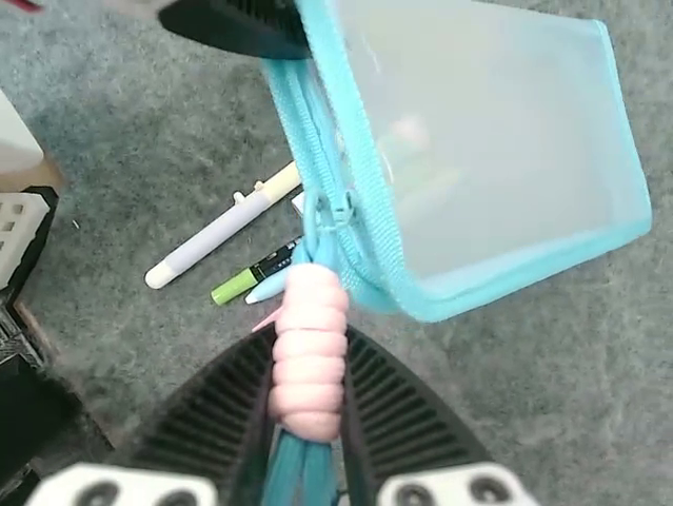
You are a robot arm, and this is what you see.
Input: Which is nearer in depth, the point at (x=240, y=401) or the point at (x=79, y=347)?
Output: point at (x=240, y=401)
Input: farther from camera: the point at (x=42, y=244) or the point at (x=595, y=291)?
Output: point at (x=595, y=291)
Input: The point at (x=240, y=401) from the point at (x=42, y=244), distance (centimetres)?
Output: 20.7
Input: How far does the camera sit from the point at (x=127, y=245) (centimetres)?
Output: 25.8
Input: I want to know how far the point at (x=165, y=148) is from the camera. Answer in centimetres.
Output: 25.7
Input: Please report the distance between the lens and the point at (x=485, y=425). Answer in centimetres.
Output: 28.5
